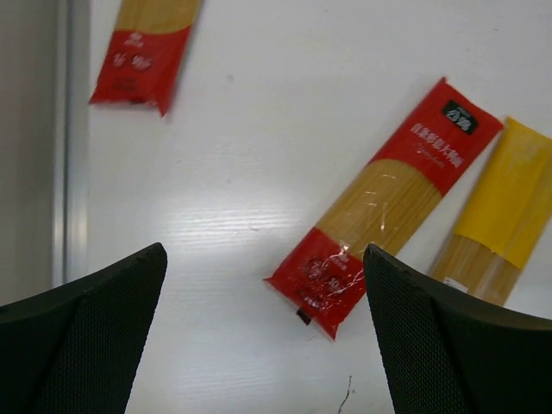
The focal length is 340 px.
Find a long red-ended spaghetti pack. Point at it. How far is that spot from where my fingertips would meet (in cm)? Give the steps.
Where the fingertips would meet: at (262, 248), depth ~ 14.9 cm
Long red-ended spaghetti pack: at (405, 180), depth ~ 33.9 cm
Forward = object depth - fingertip depth = 33.9 - 14.9 = 19.0 cm
Right of the fingertips ~ 13.6 cm
Down from the fingertips ~ -4.6 cm
Straight-line distance = sqrt(forward**2 + right**2 + down**2) = sqrt(19.0**2 + 13.6**2 + (-4.6)**2) = 23.8 cm
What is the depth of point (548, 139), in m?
0.349
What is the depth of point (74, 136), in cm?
37.4
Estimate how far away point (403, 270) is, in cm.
10.8
